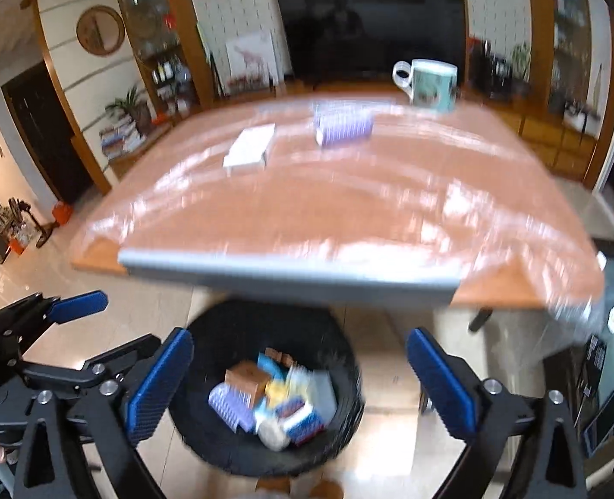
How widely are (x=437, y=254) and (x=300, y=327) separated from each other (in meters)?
0.251

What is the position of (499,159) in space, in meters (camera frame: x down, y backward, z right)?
(-0.130, -0.288, 0.273)

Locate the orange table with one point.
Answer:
(336, 201)

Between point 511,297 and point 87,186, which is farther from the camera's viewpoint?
point 87,186

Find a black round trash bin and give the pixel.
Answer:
(344, 383)

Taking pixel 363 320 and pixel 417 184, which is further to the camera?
pixel 363 320

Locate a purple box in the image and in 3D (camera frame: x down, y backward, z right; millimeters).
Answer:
(343,127), at (-157, -316, 48)

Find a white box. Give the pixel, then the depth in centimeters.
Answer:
[250,145], 35.2 centimeters

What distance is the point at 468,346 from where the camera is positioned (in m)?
0.840

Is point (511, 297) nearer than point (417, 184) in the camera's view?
Yes

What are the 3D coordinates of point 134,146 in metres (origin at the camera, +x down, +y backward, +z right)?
(-0.763, -1.528, -1.244)

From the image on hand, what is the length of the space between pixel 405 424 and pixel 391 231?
15.33 inches

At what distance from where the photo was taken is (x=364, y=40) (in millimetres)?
1340

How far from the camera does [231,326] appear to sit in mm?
377

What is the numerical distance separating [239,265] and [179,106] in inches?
97.81

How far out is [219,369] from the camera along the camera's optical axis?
372mm

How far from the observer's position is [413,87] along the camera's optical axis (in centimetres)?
38.3

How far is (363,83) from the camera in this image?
1607 millimetres

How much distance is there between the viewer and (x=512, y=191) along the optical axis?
0.242 m

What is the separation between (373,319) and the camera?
968 millimetres

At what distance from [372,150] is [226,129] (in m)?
0.302
